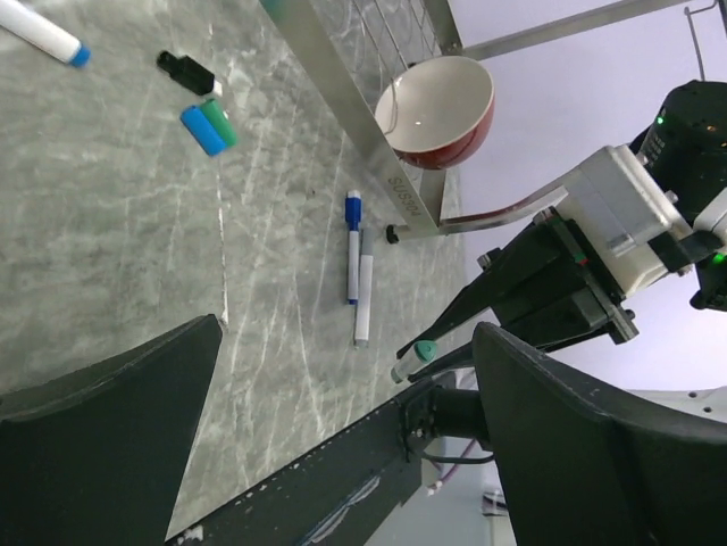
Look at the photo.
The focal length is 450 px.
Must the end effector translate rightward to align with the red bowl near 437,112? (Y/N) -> Y.
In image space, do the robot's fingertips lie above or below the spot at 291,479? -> The robot's fingertips appear above the spot at 291,479 in the image.
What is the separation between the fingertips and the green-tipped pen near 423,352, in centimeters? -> Around 9.6 cm, I'd say.
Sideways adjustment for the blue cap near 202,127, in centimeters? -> It's 9.4 cm left.
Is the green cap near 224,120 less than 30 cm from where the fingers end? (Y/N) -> Y.
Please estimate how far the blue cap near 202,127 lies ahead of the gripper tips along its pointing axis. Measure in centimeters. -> Around 16.1 cm to go.
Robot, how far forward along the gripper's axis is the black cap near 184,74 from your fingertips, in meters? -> Around 0.175 m forward.
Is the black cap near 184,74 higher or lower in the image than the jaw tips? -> In the image, the black cap near 184,74 appears higher than the jaw tips.
